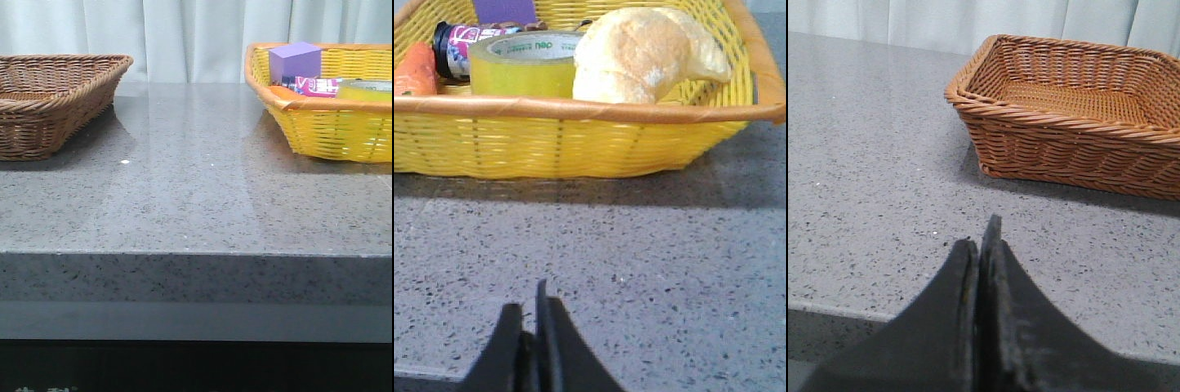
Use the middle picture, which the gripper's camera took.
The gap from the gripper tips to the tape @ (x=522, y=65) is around 9.4 inches.
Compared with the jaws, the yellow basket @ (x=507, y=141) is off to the left.
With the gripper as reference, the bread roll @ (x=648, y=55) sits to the right.
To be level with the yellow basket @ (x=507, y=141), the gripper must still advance 6.9 inches.
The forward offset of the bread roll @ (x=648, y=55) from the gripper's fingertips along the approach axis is 7.6 inches.
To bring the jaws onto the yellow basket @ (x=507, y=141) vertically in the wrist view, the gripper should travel 0.2 inches up.
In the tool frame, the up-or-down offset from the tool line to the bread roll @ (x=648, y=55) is 2.0 inches up.
